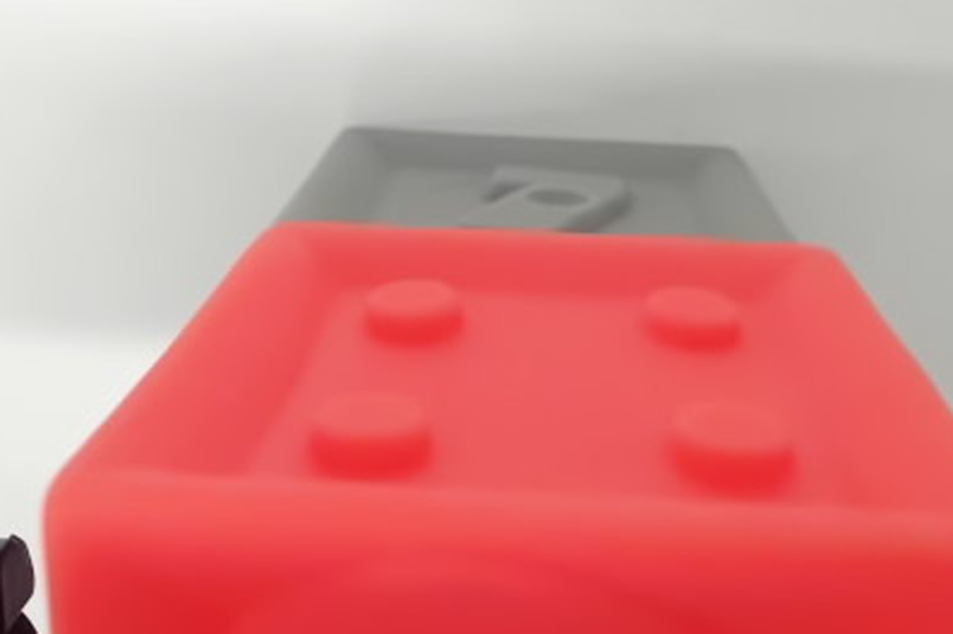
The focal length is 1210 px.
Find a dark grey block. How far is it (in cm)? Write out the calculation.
Location: (375, 174)
Endpoints: (313, 173), (766, 197)
Size in the image = √((766 - 313)² + (197 - 173)²) = 454 px
Physical size ≈ 6.1 cm
Distance = focal length × physical size / size in the image = 1210 × 6.1 / 454 = 16.3 cm
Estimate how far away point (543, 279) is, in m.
0.10
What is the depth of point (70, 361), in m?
0.18
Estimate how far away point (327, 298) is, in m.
0.10
